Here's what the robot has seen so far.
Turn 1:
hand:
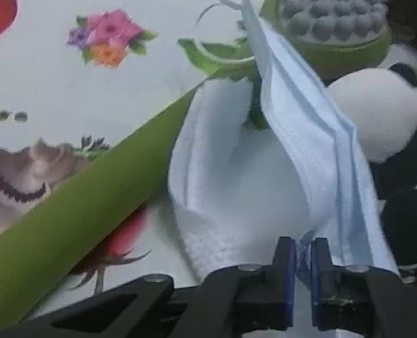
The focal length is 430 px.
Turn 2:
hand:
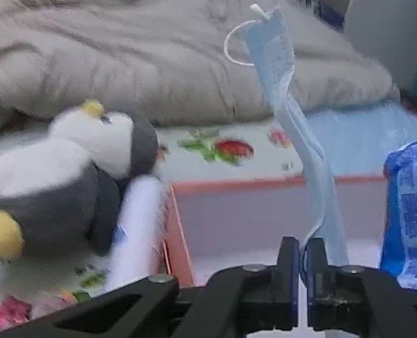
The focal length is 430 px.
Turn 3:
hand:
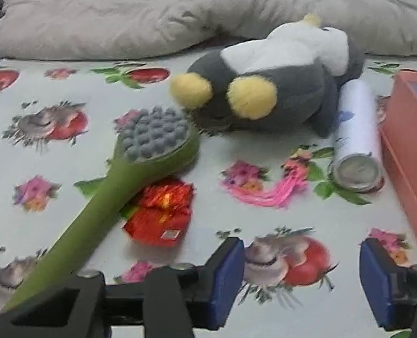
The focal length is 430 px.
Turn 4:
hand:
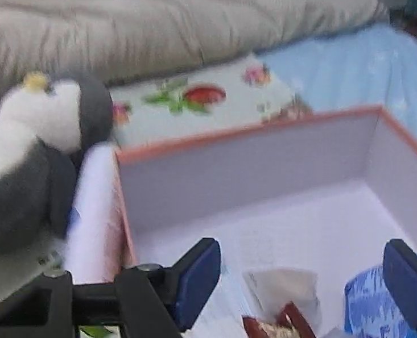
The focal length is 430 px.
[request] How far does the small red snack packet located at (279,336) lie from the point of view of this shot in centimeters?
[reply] approximately 36.5 cm
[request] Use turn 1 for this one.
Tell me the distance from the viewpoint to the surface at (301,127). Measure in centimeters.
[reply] approximately 16.2 cm
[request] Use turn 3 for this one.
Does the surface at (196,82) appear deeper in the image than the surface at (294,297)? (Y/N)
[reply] Y
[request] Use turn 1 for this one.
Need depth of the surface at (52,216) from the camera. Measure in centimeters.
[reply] approximately 17.7 cm
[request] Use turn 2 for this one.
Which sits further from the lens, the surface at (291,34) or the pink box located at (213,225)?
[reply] the surface at (291,34)
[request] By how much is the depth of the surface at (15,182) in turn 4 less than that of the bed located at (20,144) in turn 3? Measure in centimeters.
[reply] 12.8 cm
